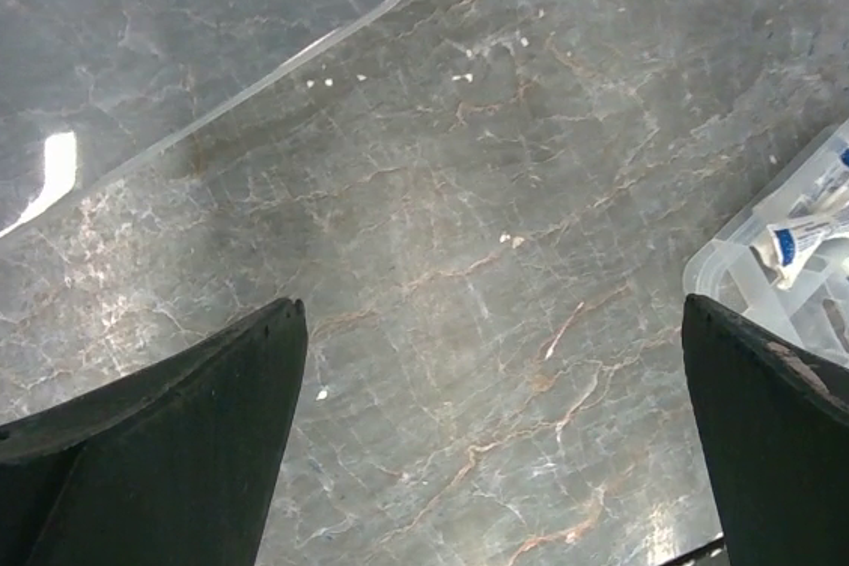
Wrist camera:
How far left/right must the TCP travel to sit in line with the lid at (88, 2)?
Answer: Maybe 14.2 cm to the left.
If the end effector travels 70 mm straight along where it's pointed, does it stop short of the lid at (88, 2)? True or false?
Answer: true
